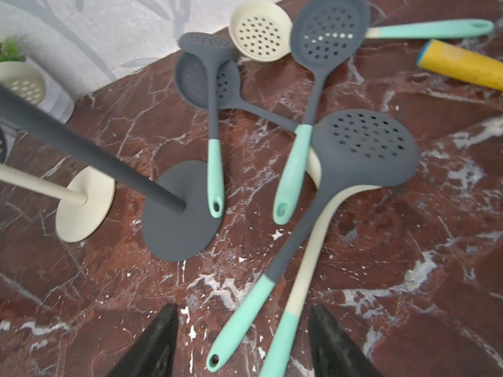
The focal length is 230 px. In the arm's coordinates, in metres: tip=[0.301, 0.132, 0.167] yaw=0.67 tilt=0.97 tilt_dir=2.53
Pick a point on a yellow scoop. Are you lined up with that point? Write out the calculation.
Yellow scoop: at (445, 59)
Spot straight below the gripper: (299, 308)
Gap right in the image ≈ 0.173 m
Gap up in the image ≈ 0.219 m
Image right, in the arm's axes = (cos(yaw), sin(yaw)) = (cos(0.67), sin(0.67)) = (0.784, 0.621)
Image up, in the arm's axes = (-sin(yaw), cos(yaw)) = (-0.621, 0.784)
Move = gap right * image right + gap up * image up = 0.173 * (0.784, 0.621) + 0.219 * (-0.621, 0.784) = (0.000, 0.279) m
New position = tip + move = (0.301, 0.132) + (0.000, 0.279) = (0.301, 0.411) m
Distance to move = sqrt(0.000^2 + 0.279^2) = 0.279 m
Lined up (within 0.02 m)? 0.279 >= 0.02, so no
